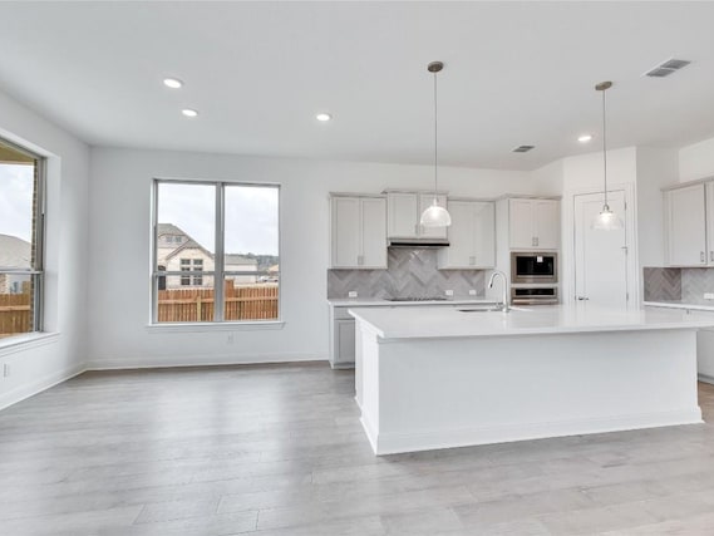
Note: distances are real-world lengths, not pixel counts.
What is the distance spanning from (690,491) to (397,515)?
1636 millimetres

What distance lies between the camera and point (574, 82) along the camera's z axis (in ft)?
10.0

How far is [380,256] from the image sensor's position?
502 cm

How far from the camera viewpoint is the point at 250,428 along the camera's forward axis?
2876 millimetres

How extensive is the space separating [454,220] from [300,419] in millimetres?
3469

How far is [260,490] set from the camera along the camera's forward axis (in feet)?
6.79

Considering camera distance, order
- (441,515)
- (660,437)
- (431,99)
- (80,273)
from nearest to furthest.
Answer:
(441,515)
(660,437)
(431,99)
(80,273)

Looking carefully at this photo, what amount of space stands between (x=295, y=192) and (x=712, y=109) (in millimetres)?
4597

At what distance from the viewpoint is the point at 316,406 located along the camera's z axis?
3.35 m

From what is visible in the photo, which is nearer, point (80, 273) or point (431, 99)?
point (431, 99)

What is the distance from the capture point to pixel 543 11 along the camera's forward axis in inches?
86.6

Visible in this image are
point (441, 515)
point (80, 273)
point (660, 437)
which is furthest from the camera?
point (80, 273)

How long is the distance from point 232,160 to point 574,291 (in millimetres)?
4889

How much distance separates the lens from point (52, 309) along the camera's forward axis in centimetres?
406

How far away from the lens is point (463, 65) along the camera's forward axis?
2798 millimetres

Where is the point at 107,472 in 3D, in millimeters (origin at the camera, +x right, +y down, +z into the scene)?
(-1513, 1240, 2252)

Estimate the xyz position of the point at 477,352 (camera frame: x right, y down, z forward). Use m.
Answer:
(0.85, 0.60, 2.62)

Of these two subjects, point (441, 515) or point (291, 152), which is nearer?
point (441, 515)

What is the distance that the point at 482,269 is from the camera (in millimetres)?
5479

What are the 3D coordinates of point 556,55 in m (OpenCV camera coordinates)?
(1.44, -1.53, 2.67)

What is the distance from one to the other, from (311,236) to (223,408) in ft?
8.43

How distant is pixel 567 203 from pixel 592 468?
12.2 ft

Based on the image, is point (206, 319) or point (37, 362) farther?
point (206, 319)
